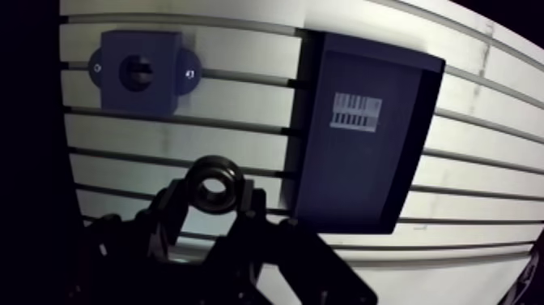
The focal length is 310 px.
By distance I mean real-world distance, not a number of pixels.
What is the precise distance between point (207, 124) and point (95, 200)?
18.2cm

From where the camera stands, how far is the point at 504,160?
1.127 ft

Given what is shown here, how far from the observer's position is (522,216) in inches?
15.70

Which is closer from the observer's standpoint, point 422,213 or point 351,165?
point 351,165

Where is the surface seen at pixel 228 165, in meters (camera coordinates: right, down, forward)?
(-0.022, 0.002, 0.171)

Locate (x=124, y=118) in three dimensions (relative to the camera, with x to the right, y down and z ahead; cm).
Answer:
(-15.4, -4.5, 30.3)

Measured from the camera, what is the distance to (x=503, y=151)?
337 millimetres

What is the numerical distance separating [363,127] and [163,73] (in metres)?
0.203

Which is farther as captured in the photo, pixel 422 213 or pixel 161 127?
pixel 422 213

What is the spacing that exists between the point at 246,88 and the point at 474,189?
33.5 centimetres

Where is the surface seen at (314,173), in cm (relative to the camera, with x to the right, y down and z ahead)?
(4.9, 1.3, 33.0)

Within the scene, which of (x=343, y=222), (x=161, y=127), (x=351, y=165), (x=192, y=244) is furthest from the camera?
(x=192, y=244)

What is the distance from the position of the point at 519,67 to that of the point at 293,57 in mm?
294

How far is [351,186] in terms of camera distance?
342 mm

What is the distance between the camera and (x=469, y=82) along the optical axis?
0.294m

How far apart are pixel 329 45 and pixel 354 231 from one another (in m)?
0.208

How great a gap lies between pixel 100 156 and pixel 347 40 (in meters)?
0.289

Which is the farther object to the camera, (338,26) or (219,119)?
(219,119)

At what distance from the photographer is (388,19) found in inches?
10.42

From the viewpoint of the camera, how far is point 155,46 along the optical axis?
0.809 ft

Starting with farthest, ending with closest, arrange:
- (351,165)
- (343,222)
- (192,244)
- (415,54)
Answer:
(192,244)
(343,222)
(351,165)
(415,54)

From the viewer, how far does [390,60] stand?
0.258 metres

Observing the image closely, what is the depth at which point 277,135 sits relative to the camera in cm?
31.7
